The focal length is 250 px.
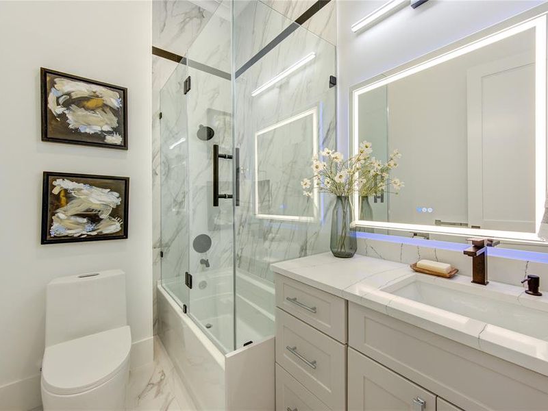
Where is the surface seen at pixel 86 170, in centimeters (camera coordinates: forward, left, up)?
(179, 128, 24)

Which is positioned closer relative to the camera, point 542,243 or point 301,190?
point 542,243

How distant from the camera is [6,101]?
1.57 meters

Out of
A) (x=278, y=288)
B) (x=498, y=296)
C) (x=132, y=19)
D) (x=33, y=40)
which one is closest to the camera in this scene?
(x=498, y=296)

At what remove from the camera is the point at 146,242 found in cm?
201

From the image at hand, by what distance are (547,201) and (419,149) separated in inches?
24.5

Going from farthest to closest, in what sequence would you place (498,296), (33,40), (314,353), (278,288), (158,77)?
(158,77), (33,40), (278,288), (314,353), (498,296)

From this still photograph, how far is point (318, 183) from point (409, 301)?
95 cm

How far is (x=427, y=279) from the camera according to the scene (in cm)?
114

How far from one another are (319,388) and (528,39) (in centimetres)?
174

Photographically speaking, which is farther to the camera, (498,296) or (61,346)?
(61,346)

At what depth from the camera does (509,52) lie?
1.05m

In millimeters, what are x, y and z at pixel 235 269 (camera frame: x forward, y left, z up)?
(1465, 219, -371)

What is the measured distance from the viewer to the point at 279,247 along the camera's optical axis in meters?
1.62

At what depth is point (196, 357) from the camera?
5.16 feet

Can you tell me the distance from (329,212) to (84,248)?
1.72 meters

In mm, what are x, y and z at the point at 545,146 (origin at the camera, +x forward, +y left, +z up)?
(960, -1104, 238)

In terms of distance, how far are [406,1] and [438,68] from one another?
469 millimetres

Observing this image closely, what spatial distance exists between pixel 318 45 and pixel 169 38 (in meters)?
1.71

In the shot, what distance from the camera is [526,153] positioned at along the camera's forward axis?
1.01 m

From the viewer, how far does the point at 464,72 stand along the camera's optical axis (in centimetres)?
118

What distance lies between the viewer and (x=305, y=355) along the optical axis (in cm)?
118

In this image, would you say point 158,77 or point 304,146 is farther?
point 158,77
